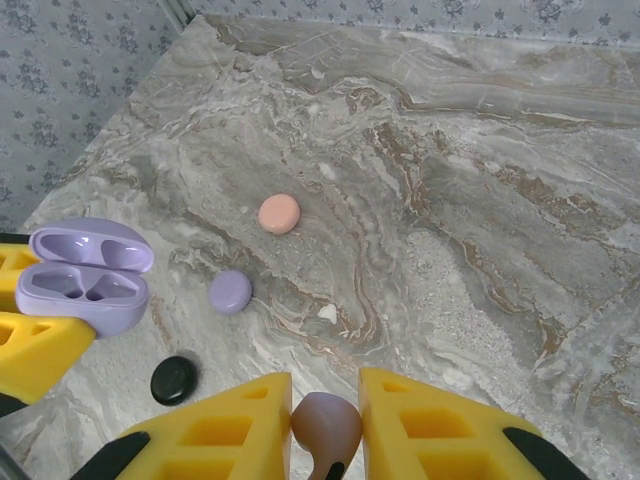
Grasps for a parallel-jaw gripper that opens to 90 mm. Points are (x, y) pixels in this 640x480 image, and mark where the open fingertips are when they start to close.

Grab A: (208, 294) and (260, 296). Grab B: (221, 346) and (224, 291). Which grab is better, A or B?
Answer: A

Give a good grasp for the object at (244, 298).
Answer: [[214, 320], [252, 268]]

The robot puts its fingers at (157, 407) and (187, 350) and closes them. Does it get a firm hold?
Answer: Yes

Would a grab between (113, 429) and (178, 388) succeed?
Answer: No

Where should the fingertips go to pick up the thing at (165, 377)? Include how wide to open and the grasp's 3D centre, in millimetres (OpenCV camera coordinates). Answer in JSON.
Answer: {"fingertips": [[165, 416], [188, 348]], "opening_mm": 69, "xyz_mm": [-150, 147, 406]}

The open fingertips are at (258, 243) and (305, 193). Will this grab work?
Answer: Yes

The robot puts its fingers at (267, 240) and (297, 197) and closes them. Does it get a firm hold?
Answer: Yes

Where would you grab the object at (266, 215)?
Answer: [[258, 235], [306, 200]]

